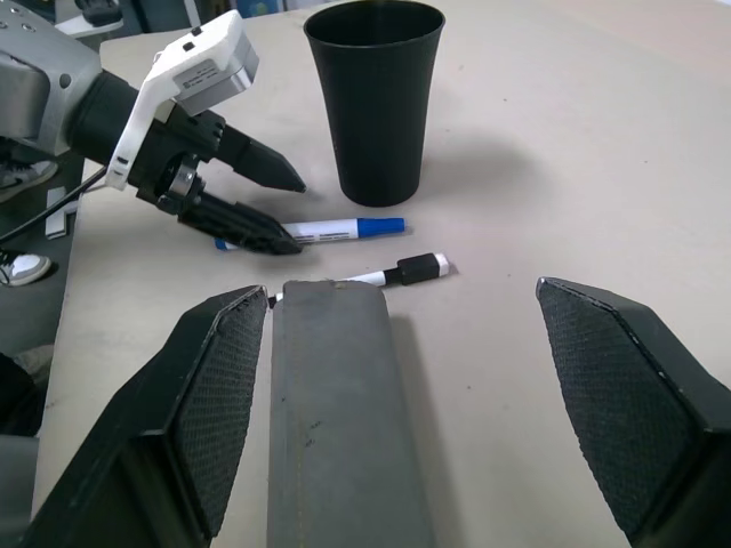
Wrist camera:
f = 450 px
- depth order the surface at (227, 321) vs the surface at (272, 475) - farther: The surface at (272, 475).
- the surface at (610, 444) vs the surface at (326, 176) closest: The surface at (610, 444).
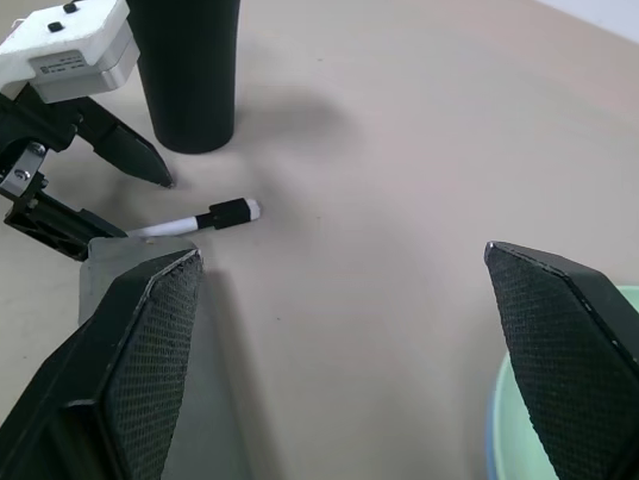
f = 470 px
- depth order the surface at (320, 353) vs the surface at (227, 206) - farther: The surface at (227, 206).
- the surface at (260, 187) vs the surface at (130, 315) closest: The surface at (130, 315).
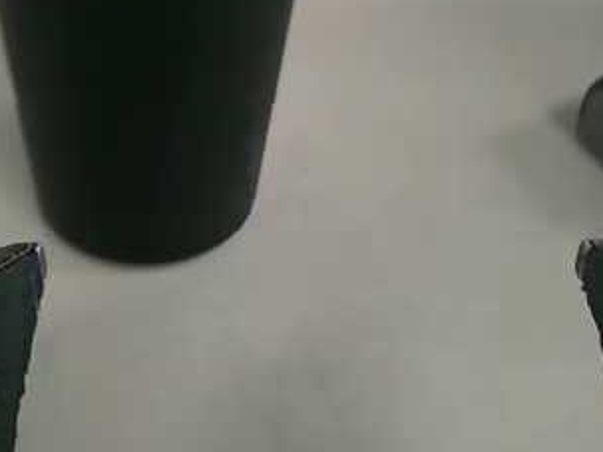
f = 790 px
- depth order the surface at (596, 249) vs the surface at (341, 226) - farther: The surface at (341, 226).
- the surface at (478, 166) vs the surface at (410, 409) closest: The surface at (410, 409).
